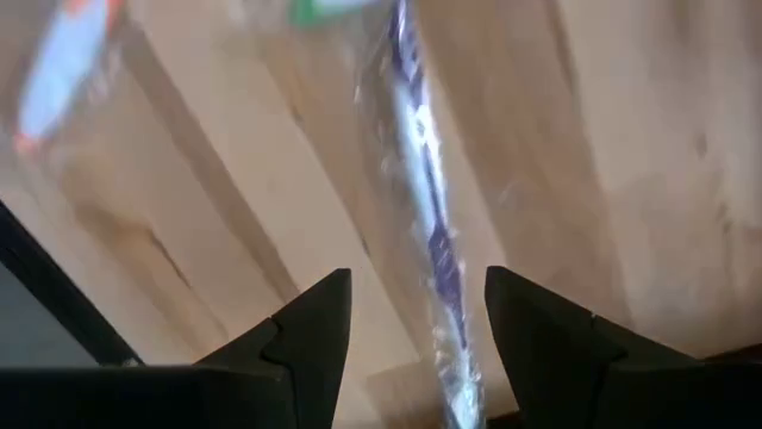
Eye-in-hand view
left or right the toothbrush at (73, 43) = Left
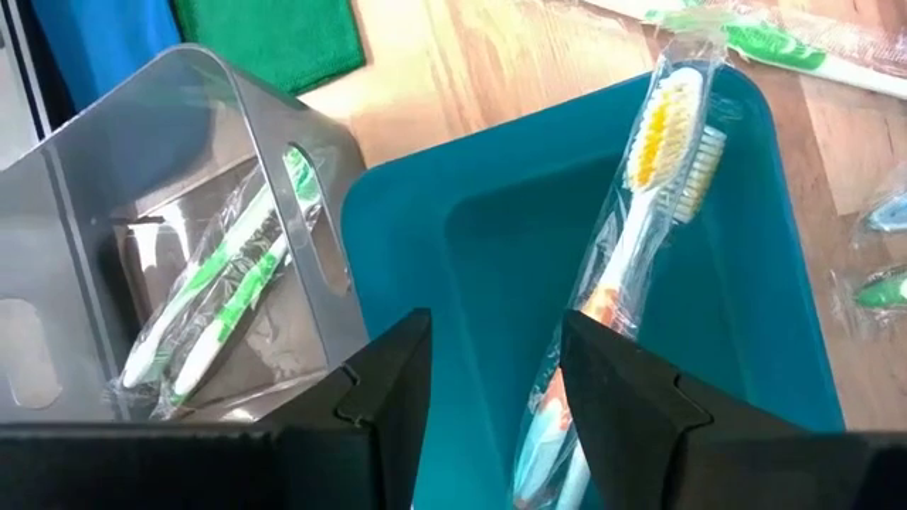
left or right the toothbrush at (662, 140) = Right
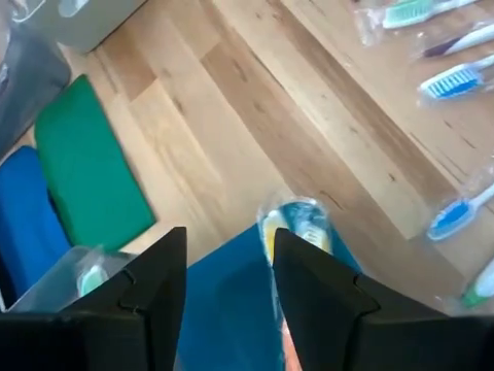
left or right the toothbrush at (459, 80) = Right
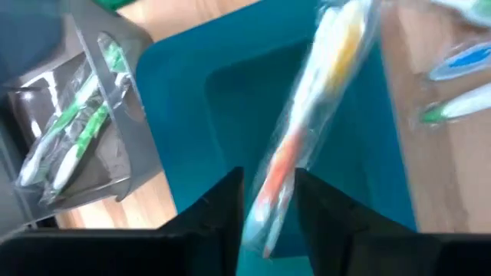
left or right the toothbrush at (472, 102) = Right
